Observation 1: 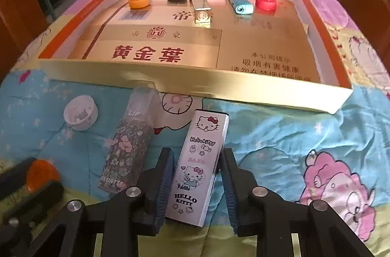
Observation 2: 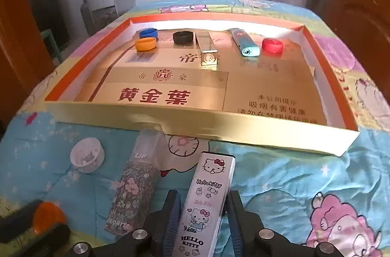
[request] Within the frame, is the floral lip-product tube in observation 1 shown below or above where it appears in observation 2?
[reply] above
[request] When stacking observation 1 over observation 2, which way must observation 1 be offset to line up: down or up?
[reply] down
